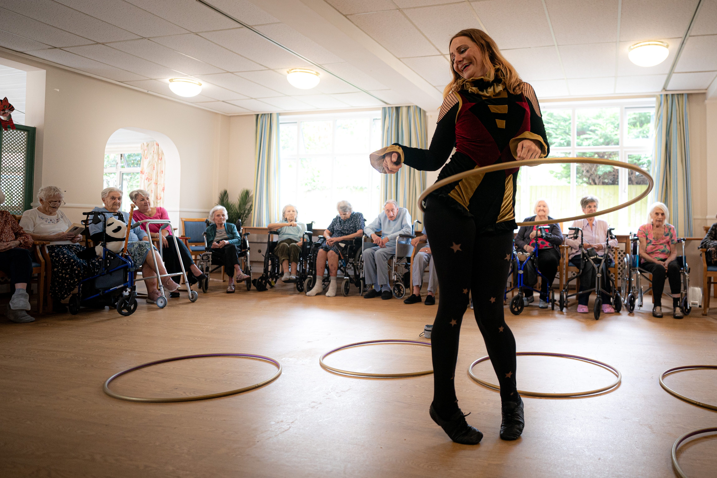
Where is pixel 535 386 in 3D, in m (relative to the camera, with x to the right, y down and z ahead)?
(0.83, 0.70, 2.33)

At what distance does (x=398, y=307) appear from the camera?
16.8ft

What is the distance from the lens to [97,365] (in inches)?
106

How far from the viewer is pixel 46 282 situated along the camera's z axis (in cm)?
443

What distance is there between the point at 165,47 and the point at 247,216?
358cm

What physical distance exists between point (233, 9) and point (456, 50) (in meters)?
3.39

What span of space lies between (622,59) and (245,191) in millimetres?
5885

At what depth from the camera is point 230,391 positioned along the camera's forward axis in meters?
2.18

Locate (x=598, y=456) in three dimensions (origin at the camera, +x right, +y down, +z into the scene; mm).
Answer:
(775, 701, 1602)

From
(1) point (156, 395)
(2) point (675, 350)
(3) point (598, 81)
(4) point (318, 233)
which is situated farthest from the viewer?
(4) point (318, 233)

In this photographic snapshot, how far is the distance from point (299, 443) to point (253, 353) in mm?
1408

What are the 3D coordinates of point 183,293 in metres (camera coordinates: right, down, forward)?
(-2.05, 0.64, 5.80)

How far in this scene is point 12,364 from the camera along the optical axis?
269 cm

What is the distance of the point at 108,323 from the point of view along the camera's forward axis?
3975mm

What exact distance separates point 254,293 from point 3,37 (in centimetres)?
380

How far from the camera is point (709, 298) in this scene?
5.17 metres

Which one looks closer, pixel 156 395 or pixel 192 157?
pixel 156 395

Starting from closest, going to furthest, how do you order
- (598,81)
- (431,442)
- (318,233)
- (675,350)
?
(431,442) → (675,350) → (598,81) → (318,233)

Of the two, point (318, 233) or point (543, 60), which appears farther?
point (318, 233)

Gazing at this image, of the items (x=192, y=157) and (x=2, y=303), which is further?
(x=192, y=157)

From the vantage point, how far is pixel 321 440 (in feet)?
5.62

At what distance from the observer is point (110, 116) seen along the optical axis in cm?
679

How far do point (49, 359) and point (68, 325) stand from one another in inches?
44.6
